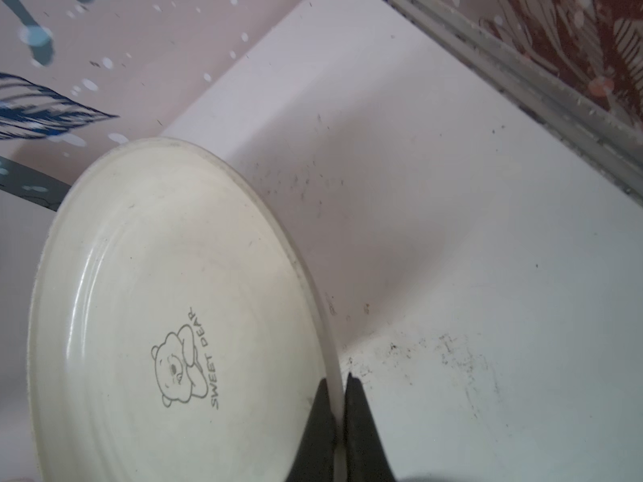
Prompt: Depth of pixel (505, 56) from the viewer in centimetres?
Response: 27.6 centimetres, roughly.

Prompt: Need the farther of pixel (152, 45) and pixel (95, 444) from the camera.
Response: Pixel (152, 45) is the farther one.

Prompt: Along the viewing direction, how far away is pixel (326, 403) in centimetres?
Response: It's 7.9 centimetres away.

Prompt: Which sits closer to the camera, pixel (299, 377) or pixel (389, 95), in this frame?
Response: The nearer one is pixel (299, 377).

Prompt: Does the gap between the lens and pixel (295, 107) exceed 16 centimetres?
Response: Yes

